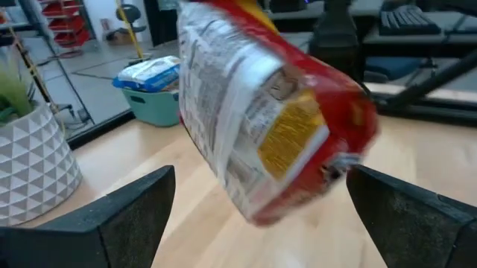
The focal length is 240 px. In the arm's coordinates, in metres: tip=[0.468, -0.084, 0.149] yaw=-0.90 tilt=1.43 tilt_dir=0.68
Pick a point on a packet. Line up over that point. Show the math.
Packet: at (269, 118)
Going straight down, the gripper lands at: (262, 178)
Error right in the picture ≈ 0.002 m
Error up in the picture ≈ -0.009 m (as if seen from straight overhead; perspective puts the point's pixel above the landing spot)
Picture right, in the arm's axes = (cos(yaw), sin(yaw)) = (cos(-0.90), sin(-0.90)) = (0.622, -0.783)
Picture up, in the arm's axes = (-sin(yaw), cos(yaw)) = (0.783, 0.622)
Move = error right × picture right + error up × picture up = 0.002 × (0.622, -0.783) + (-0.009) × (0.783, 0.622) = (-0.006, -0.007) m
New position = tip + move = (0.468, -0.084) + (-0.006, -0.007) = (0.462, -0.091) m
Distance to move = √((-0.006)² + (-0.007)²) = 0.009 m
Lined up before the move (within 0.02 m)? 0.009 < 0.02, so yes
